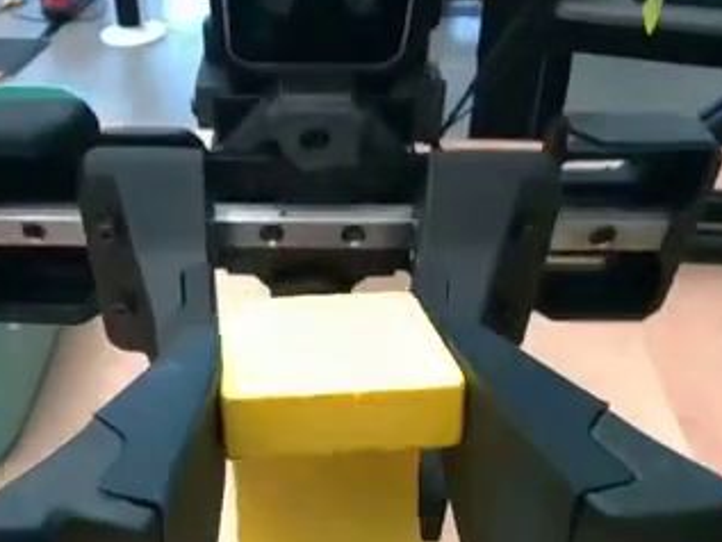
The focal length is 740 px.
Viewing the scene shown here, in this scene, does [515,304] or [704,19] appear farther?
[704,19]

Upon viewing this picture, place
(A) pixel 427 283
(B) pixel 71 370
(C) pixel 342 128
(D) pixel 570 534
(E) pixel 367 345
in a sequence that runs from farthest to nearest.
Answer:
(B) pixel 71 370
(C) pixel 342 128
(A) pixel 427 283
(E) pixel 367 345
(D) pixel 570 534

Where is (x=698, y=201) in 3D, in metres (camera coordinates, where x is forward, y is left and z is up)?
(0.180, -0.076, 0.016)

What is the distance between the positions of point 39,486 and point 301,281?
0.139 meters

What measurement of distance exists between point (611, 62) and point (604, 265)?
0.765 metres

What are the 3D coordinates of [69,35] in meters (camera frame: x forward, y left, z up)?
(3.354, 1.404, 1.139)

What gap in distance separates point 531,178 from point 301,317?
0.075m

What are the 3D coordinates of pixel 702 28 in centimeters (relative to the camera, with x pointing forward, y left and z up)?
(79.1, -33.9, 24.5)

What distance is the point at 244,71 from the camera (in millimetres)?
174

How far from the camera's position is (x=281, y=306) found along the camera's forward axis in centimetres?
10.8

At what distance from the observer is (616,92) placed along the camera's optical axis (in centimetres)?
90.0

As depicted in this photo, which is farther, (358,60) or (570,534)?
(358,60)

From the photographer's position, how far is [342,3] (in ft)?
0.540

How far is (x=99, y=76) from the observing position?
2964 millimetres

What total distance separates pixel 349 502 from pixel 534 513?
3.0 cm

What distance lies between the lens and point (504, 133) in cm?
88.7

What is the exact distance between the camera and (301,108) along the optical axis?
172 millimetres

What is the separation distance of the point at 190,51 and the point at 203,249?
3.317m

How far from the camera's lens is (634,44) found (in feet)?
2.699

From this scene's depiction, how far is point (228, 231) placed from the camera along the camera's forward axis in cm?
17.8

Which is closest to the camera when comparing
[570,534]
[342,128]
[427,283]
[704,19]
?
[570,534]

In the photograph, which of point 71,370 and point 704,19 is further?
point 704,19

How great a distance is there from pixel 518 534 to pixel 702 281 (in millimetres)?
514
